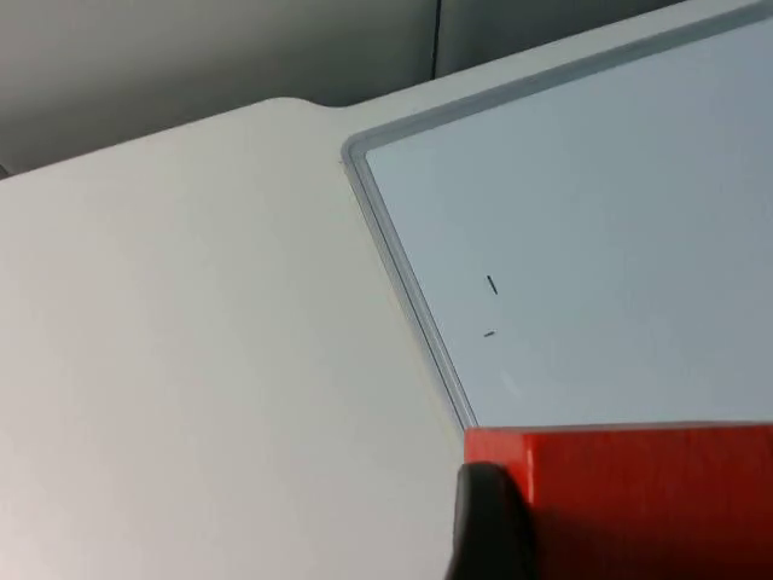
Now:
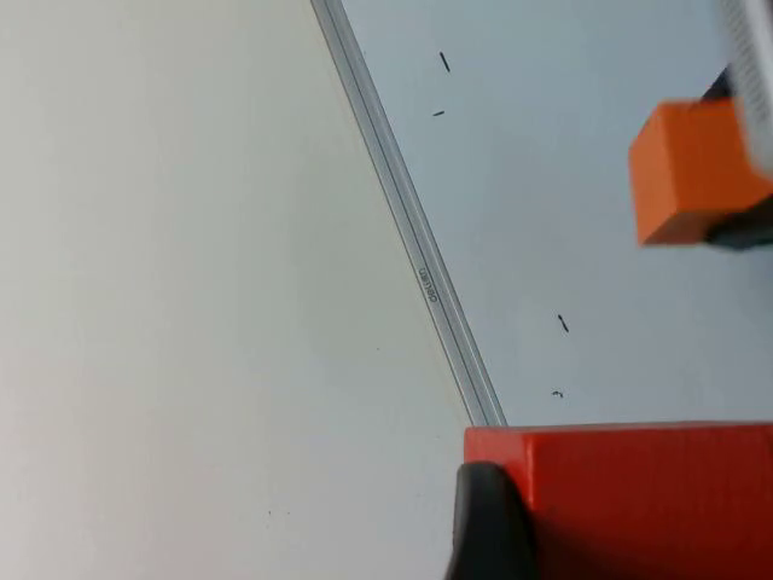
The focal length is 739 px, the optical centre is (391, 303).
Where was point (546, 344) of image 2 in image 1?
hidden
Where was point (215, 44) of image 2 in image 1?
[286, 269]
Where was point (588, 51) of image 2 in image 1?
[624, 248]
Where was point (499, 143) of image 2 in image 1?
[546, 347]
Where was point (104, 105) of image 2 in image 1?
[194, 337]
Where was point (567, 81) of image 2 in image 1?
[605, 280]
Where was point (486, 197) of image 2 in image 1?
[537, 402]
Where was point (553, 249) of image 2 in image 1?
hidden
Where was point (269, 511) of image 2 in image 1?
out of view
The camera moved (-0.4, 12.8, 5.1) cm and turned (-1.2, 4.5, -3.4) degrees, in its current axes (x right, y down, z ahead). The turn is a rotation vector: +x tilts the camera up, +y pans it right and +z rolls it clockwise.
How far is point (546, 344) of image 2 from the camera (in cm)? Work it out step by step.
Match in image 1: hidden, so can't triangulate
Estimated depth ≈ 43.4 cm
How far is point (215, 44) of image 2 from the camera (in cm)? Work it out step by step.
Match in image 1: (286, 269)
Lens distortion: small
Without the rotation = (286, 269) rotated by (1.2, -4.5, 3.4) degrees = (229, 245)
Disparity in y = 245 - 44 = 201 px
Pixels from centre = 245 - 303 = -58 px
Depth = (focal length · move down - pixels from centre · move ahead) / disparity = (739 · 12.8 - (-58) · 5.1) / 201 = (9459.2 - (-295.8)) / 201 = 9755 / 201 = 48.5 cm
